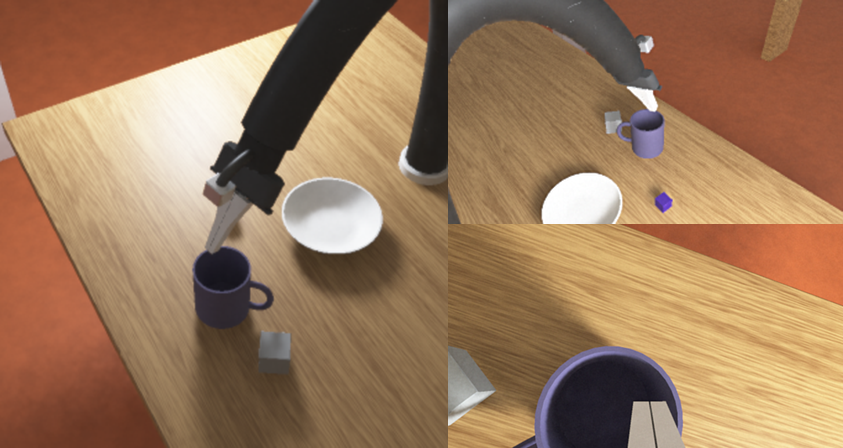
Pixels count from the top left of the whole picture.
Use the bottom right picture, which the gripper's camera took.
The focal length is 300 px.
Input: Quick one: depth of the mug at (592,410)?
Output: 25.3 centimeters
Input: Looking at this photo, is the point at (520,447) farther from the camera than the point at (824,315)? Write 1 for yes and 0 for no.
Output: 0
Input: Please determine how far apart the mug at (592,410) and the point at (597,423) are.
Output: 1.1 centimeters
